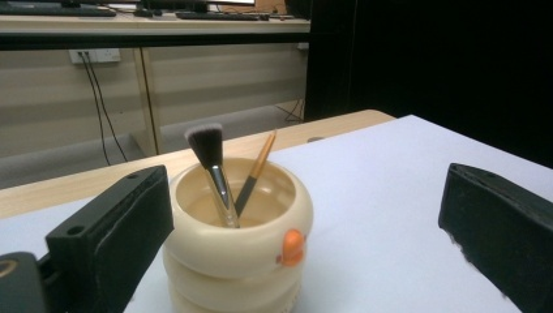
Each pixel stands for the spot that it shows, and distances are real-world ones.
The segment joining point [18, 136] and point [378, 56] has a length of 150.9 cm.
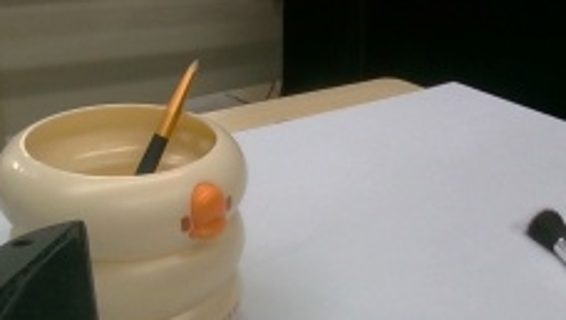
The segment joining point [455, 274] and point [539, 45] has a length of 86.6 cm.
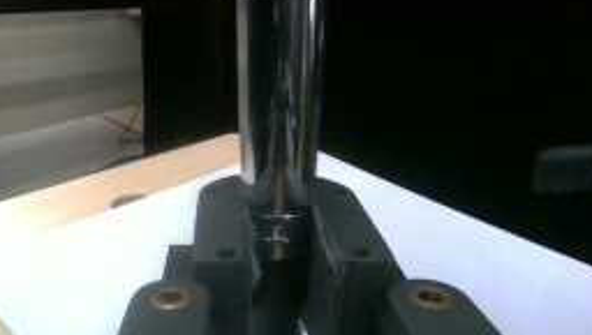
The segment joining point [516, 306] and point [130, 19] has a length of 159.0 cm.
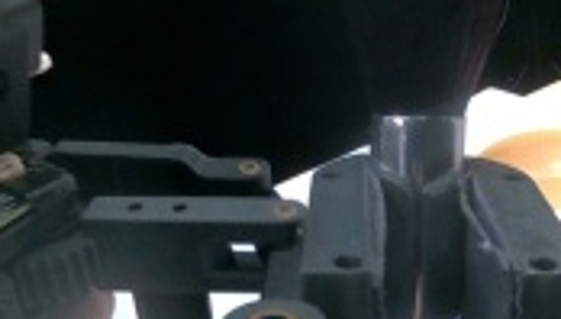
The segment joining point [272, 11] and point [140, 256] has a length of 102.4 cm.
